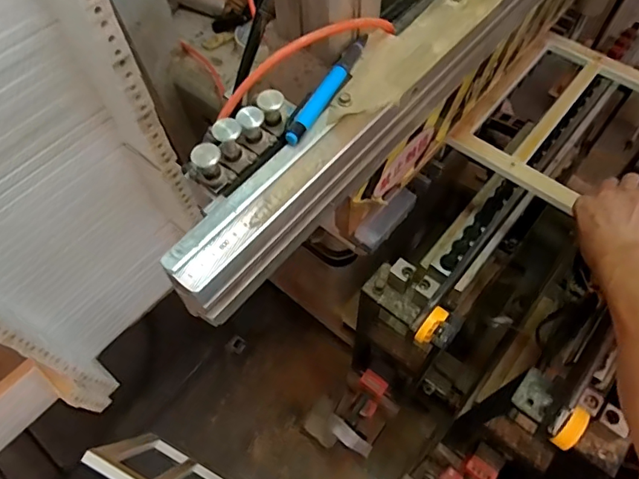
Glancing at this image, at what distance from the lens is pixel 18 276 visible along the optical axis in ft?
2.021

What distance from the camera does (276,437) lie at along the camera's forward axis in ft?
4.836

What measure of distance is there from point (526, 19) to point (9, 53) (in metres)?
0.545

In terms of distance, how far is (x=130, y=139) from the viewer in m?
0.621

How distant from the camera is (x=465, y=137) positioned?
0.640 metres

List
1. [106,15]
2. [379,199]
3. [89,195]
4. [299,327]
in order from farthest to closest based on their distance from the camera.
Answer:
[299,327] → [89,195] → [379,199] → [106,15]

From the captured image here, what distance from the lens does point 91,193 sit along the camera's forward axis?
62.9 cm

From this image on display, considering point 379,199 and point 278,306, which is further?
point 278,306

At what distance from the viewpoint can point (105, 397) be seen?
2.560 ft

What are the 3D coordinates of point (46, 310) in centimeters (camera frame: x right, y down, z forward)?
(-39.0, 10.1, 68.8)

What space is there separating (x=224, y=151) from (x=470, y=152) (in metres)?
0.410

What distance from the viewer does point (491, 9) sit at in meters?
0.422

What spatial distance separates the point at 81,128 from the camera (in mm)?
559

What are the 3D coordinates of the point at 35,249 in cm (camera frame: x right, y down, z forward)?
(-36.2, 1.3, 61.3)

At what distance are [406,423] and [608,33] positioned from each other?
112.7 cm

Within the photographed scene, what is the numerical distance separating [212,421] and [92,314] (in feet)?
2.743

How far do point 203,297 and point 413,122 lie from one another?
256 mm

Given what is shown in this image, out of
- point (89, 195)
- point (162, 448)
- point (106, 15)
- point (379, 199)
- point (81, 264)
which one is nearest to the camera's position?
point (106, 15)

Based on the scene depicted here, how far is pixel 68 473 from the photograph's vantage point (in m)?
1.335

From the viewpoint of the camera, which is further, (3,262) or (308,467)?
(308,467)

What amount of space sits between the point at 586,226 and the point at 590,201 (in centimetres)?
3.1

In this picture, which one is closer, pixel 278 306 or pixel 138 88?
pixel 138 88

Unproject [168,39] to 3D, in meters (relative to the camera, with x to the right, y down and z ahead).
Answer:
(-0.282, -0.374, 0.892)
